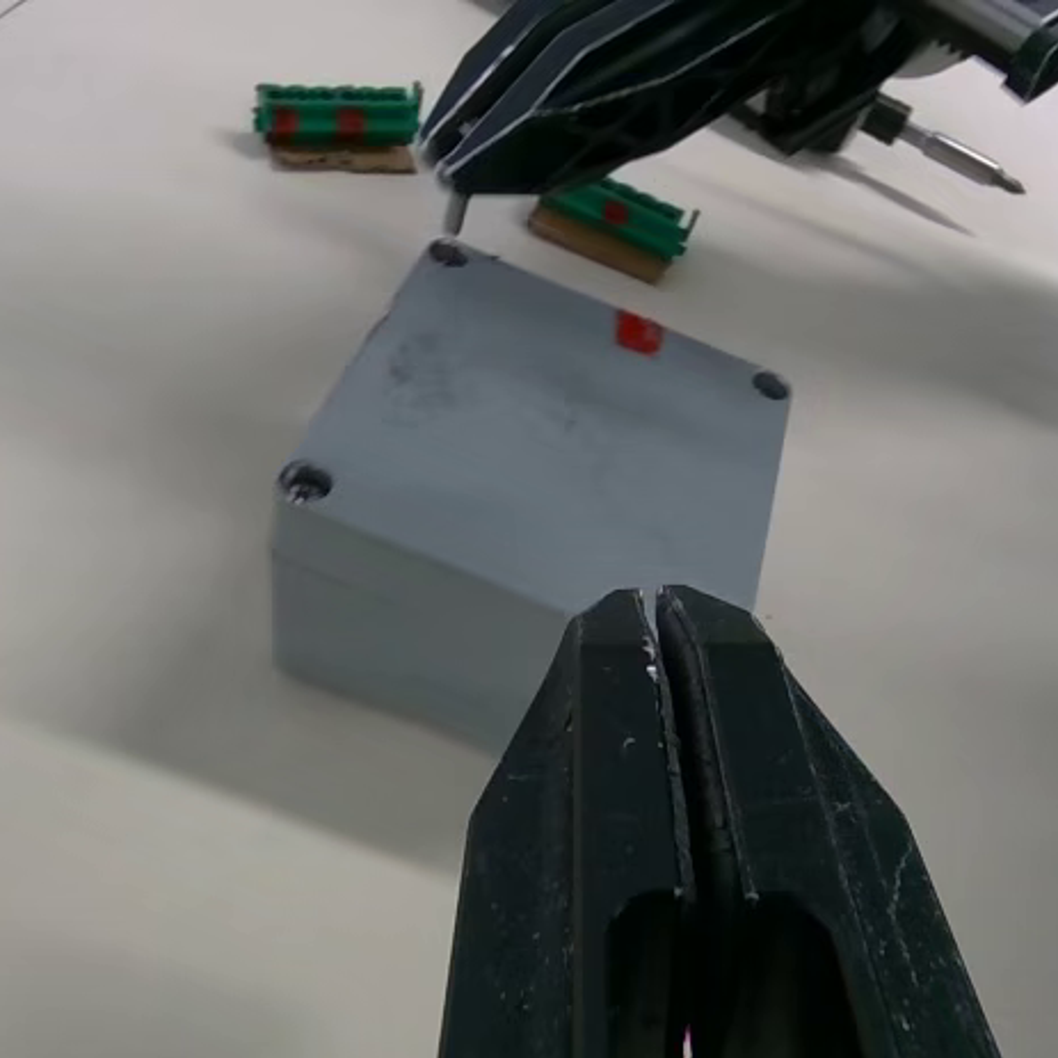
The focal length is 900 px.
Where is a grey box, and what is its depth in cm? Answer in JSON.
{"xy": [501, 467], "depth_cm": 13.3}
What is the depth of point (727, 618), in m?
0.085
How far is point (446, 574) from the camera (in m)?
0.124
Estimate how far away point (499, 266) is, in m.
0.156
